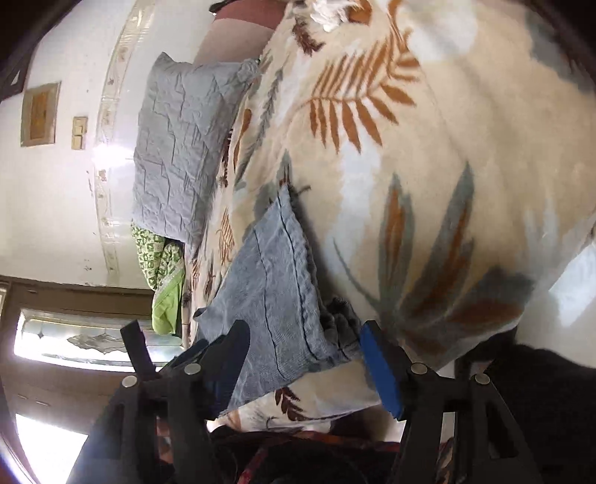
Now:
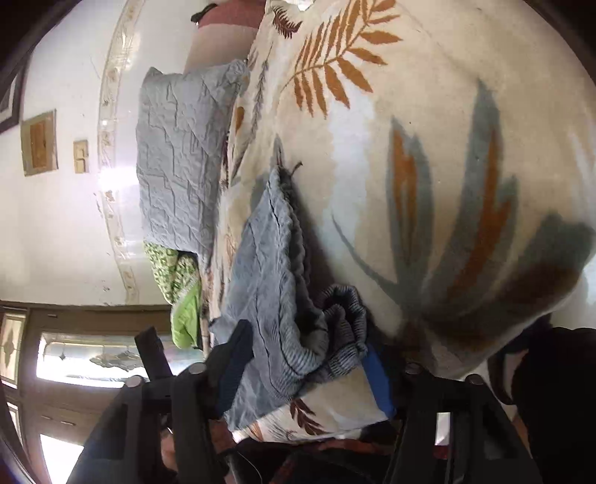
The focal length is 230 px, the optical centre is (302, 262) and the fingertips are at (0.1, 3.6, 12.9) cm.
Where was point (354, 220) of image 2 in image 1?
[352, 248]
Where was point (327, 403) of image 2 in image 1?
[312, 390]
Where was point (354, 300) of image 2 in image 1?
[349, 310]
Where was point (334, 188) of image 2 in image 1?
[338, 219]
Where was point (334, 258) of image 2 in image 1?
[332, 274]
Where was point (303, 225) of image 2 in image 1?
[310, 244]
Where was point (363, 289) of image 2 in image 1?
[353, 301]
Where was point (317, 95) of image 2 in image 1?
[332, 128]
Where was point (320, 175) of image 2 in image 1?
[327, 203]
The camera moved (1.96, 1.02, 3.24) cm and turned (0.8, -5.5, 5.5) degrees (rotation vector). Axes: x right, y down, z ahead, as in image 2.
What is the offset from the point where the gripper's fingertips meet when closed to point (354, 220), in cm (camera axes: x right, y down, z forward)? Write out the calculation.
In image 1: (352, 248)
Lens distortion: small
With the camera's turn undone = (352, 248) rotated by (-0.8, 5.5, -5.5) degrees = (374, 245)
Shift in y = 245 - 220 = 25 px
Pixels from centre = 245 - 262 = -17 px
Depth = (focal length × move down - pixels from centre × move ahead) / shift = (230 × 1.02 - (-17) × 3.24) / 25 = (234.6 - (-55.08)) / 25 = 289.68 / 25 = 11.6 cm
Right of the camera = (x - centre x) × depth / focal length = (354 - 302) × 11.6 / 230 = 2.6 cm
Down from the camera = (y - centre y) × depth / focal length = (220 - 262) × 11.6 / 230 = -2.1 cm
From the fingertips = (right, down, depth) - fingertips = (2.6, -2.1, 11.6) - (0.1, 3.6, 12.9) = (2.5, -5.7, -1.3) cm
Between the fingers? no
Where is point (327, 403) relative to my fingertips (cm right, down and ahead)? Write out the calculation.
In image 1: (312, 390)
Lens distortion: large, but it has little effect on this depth
With the camera's turn undone = (312, 390) rotated by (-0.8, 5.5, -5.5) degrees = (347, 393)
Shift in x = 347 - 327 = 20 px
Pixels from centre = 347 - 302 = 45 px
Depth = (focal length × move right - pixels from centre × move ahead) / shift = (230 × 1.96 - 45 × 3.24) / 20 = (450.8 - 145.8) / 20 = 305 / 20 = 15.2 cm
Right of the camera ≈ 1.9 cm
Down from the camera ≈ 10.8 cm
From the fingertips = (right, down, depth) - fingertips = (1.9, 10.8, 15.2) - (0.1, 3.6, 12.9) = (1.8, 7.2, 2.3) cm
Between the fingers? no
